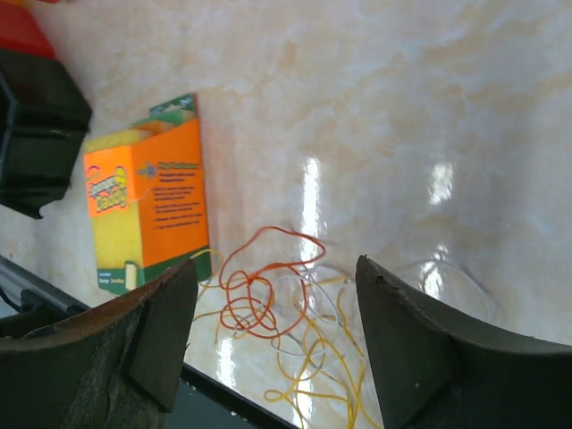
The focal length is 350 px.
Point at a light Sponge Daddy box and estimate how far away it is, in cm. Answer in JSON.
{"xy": [146, 180], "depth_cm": 25.5}
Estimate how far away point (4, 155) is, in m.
0.361
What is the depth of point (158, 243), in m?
0.263
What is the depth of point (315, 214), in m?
0.241
